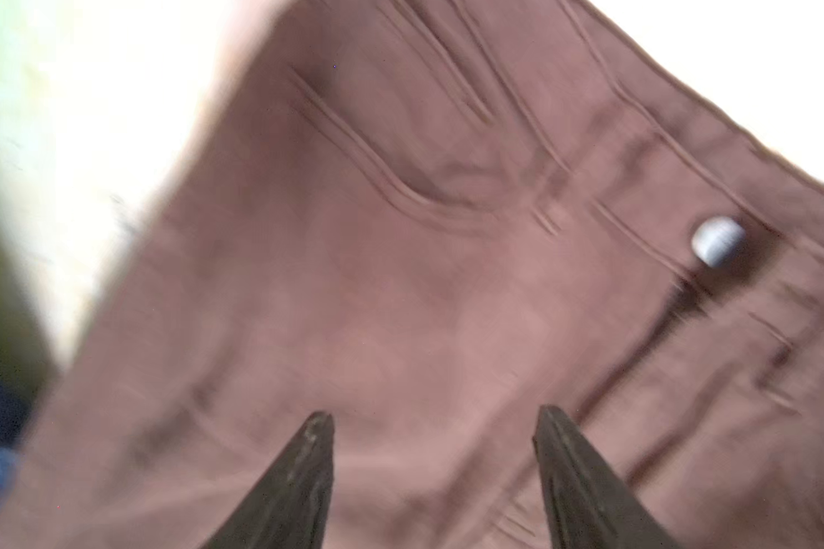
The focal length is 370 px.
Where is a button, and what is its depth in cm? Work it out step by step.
Pixel: (719, 236)
Edge pixels: (701, 224), (732, 254)
Span in pixels = sqrt((732 - 701)^2 + (254 - 224)^2) = 43 px
Physical span ≈ 1.7 cm
Distance from the camera = focal length * physical span / span in pixels = 370 * 1.7 / 43 = 14.6 cm
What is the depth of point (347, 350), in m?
0.18
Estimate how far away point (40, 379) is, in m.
0.23
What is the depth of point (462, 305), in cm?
17.1
